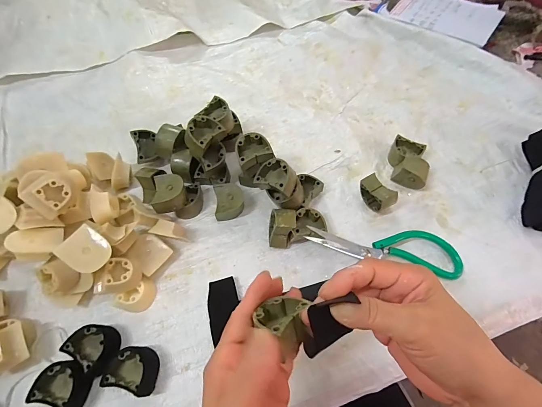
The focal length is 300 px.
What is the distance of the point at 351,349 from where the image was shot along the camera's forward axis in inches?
13.16

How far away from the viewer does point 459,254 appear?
381 millimetres

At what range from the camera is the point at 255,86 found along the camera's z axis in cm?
53.5

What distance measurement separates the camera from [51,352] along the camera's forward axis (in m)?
0.34

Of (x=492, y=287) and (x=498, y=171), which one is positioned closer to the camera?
(x=492, y=287)

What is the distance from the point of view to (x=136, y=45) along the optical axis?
572mm

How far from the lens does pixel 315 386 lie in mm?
326

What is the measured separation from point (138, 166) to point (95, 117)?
0.440ft

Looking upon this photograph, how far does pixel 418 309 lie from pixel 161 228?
298mm

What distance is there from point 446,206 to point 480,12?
17.38 inches

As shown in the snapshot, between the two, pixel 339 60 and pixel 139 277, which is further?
pixel 339 60

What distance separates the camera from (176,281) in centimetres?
38.3

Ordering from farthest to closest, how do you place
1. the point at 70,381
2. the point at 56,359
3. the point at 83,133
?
the point at 83,133 > the point at 56,359 > the point at 70,381

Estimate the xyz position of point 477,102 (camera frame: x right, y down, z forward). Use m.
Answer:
(0.338, -0.165, 0.495)

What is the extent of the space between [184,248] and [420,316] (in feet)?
0.97

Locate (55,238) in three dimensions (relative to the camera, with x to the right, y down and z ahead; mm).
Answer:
(-242, 39, 339)

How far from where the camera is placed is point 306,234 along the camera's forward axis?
379mm

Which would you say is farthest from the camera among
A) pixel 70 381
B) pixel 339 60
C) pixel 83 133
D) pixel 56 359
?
pixel 339 60

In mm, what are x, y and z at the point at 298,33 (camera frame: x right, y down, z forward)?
(55, -333, 592)

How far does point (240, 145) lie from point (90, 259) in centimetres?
21.4

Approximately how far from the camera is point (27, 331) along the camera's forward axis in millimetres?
351

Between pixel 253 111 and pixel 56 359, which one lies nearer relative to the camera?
pixel 56 359

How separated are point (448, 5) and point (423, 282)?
64.6 centimetres
